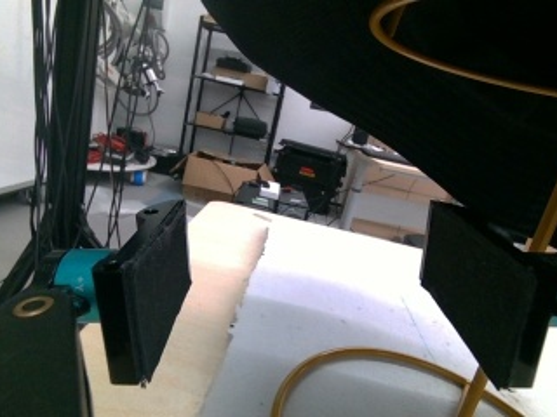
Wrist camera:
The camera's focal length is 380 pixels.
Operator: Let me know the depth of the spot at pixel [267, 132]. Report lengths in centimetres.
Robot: About 318.6 cm from the camera.
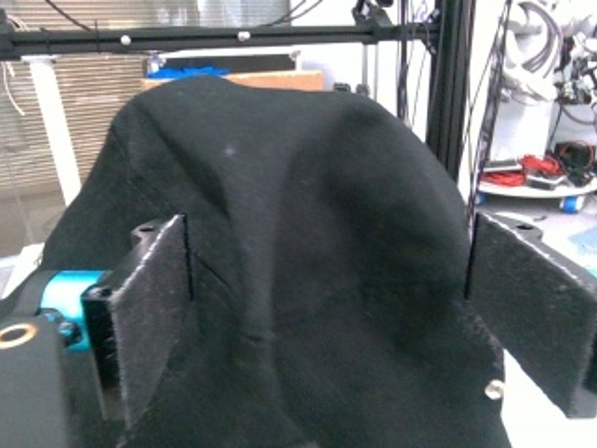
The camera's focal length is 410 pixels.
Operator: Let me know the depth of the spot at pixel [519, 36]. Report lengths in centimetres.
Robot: About 239.5 cm from the camera.
